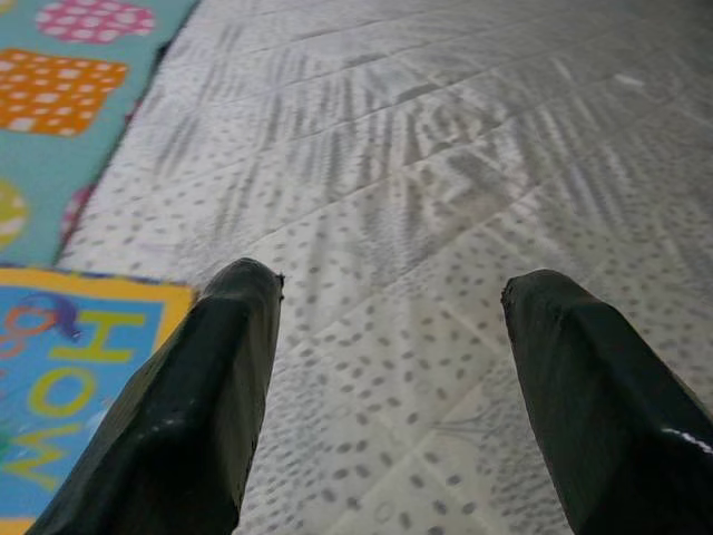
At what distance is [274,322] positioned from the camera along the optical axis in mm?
95

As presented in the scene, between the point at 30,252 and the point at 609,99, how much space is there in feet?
2.330

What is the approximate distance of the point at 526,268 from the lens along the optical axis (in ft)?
1.279

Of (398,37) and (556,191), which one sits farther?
(398,37)

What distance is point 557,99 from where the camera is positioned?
0.617 metres

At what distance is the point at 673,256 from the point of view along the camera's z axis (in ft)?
1.412

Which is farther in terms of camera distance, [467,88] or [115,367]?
[467,88]

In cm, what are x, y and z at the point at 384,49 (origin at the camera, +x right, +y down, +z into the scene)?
(4.0, -30.1, 63.7)

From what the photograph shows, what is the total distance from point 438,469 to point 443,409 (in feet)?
0.126

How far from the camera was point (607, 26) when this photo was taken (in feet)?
2.838

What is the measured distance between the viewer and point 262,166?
42.6 centimetres

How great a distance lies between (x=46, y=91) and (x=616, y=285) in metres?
0.566

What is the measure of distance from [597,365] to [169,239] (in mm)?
340

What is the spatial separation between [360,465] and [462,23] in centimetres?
72.8

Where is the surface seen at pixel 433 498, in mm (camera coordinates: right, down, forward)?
(44, 132, 257)

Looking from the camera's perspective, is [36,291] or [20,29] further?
[20,29]

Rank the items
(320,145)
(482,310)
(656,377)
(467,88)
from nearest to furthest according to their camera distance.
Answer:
(656,377) < (482,310) < (320,145) < (467,88)

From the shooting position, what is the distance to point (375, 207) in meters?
0.412

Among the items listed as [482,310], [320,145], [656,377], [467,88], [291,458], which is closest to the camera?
[656,377]

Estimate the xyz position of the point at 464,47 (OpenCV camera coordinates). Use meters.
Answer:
(0.163, -0.328, 0.686)

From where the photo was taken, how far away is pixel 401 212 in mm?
414

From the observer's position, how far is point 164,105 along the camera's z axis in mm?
468

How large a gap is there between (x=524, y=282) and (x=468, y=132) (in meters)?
0.462
